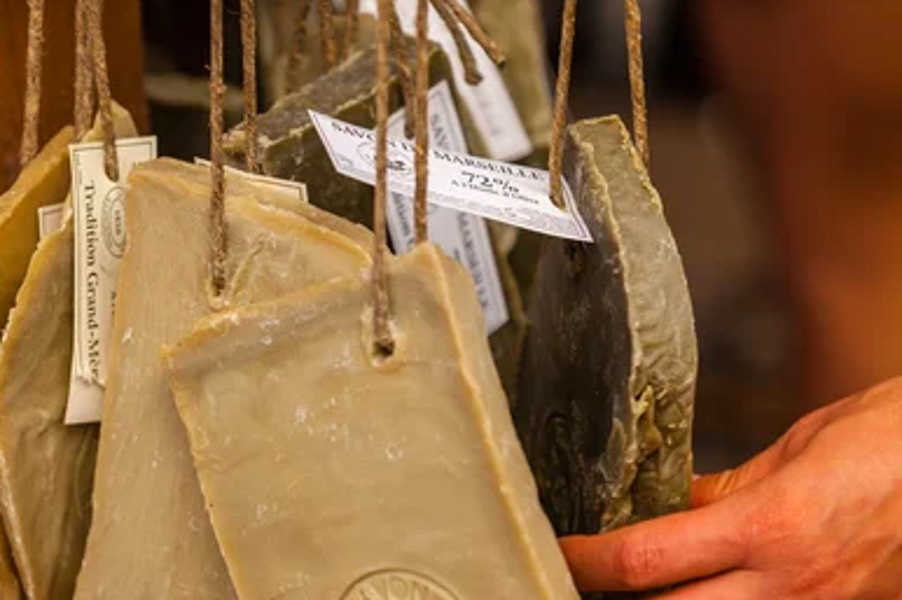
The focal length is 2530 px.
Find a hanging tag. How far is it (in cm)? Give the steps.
Location: (96, 264)
Opposite edges: (82, 421), (120, 138)
Size in the image = √((120 - 82)² + (421 - 138)²) = 286 px
Real size ≈ 9.4 cm
Depth = focal length · real size / size in the image = 2530 · 9.4 / 286 = 83.2 cm
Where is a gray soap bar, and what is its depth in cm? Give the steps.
Location: (608, 351)
Opposite edges: (608, 528), (613, 117)
Size in the image = √((613 - 608)² + (528 - 117)²) = 411 px
Real size ≈ 13.2 cm
Depth = focal length · real size / size in the image = 2530 · 13.2 / 411 = 81.3 cm
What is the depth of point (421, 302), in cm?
73.7
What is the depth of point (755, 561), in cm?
78.5
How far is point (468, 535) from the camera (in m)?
0.741
